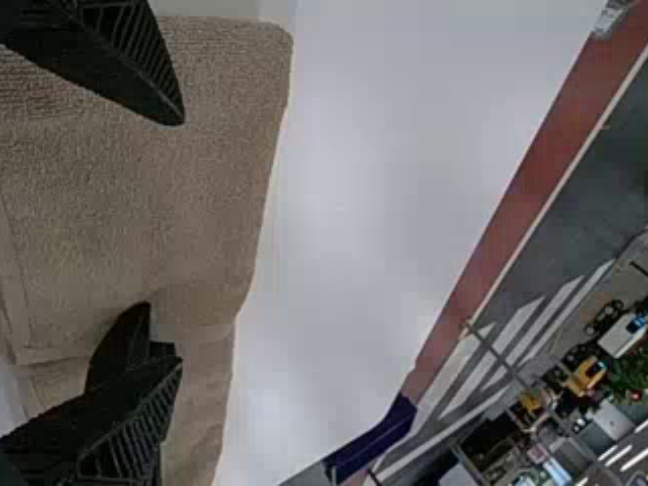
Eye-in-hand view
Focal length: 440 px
**Question:** Which of point <278, 456> and point <231, 23> is at the greater distance from the camera?
**Answer:** point <278, 456>

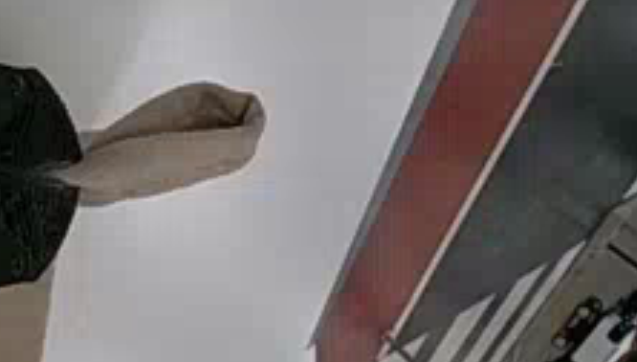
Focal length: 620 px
**Question:** Which of point <156, 234> and point <581, 170> is at the greater distance from the camera?
**Answer:** point <581, 170>

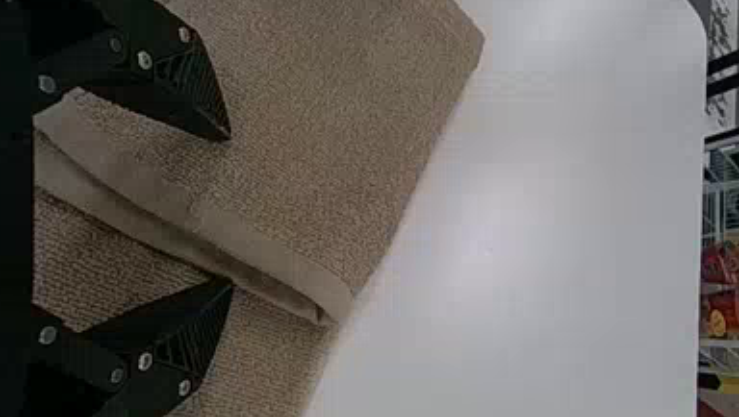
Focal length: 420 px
**Question:** Which of point <586, 414> and point <76, 129> is at the greater distance from the camera?
**Answer:** point <586, 414>

